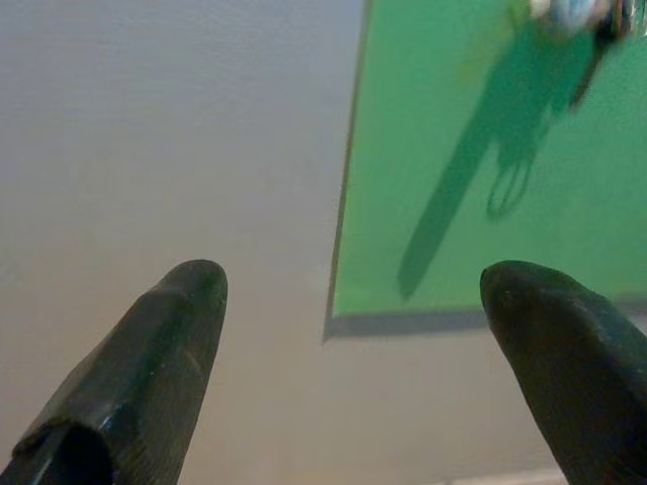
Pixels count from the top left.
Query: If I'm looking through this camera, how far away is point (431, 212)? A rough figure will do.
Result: 27 cm.
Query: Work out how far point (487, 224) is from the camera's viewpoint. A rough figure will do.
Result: 29 cm.
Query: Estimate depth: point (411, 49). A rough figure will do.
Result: 20 cm.
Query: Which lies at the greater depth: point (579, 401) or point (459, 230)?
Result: Point (459, 230).
